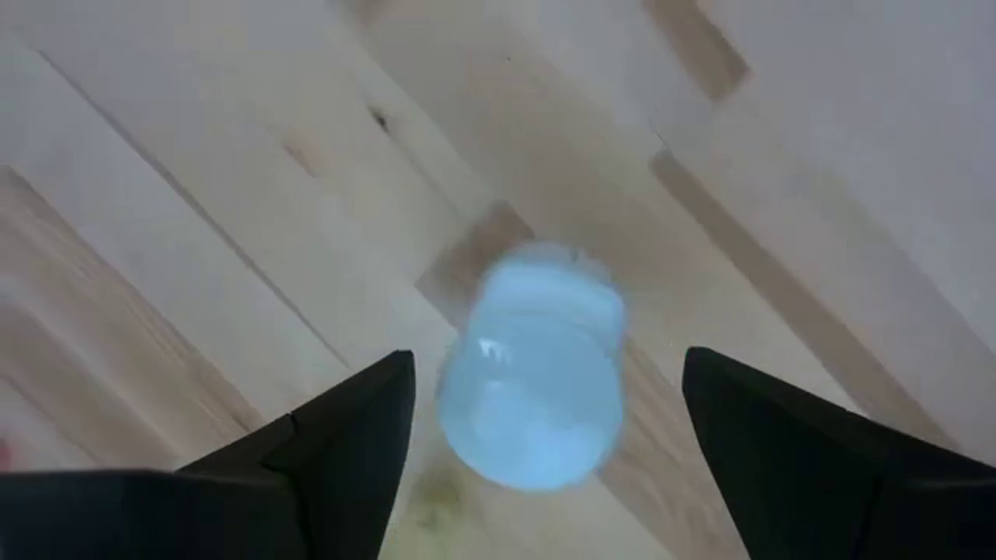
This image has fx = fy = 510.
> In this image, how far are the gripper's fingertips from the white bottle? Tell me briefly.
Something like 0.008 meters.
